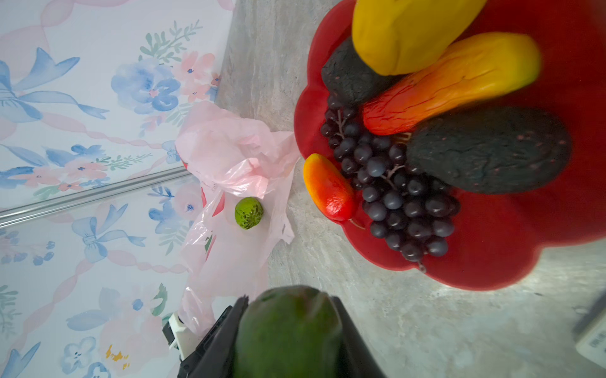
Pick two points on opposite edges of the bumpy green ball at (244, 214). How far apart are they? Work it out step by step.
Real size ≈ 6.7 cm
Edge pixels: (235, 219), (261, 206)
Size in pixels = √((261 - 235)² + (219 - 206)²) = 29 px
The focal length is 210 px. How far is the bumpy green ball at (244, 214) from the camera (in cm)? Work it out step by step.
Distance = focal length · real size / size in pixels = 210 · 6.7 / 29 = 48.5 cm
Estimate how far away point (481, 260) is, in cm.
16.8
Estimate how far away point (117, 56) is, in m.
0.398
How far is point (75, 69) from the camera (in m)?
0.384
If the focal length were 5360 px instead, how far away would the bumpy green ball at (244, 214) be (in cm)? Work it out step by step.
Distance = focal length · real size / size in pixels = 5360 · 6.7 / 29 = 1238.3 cm
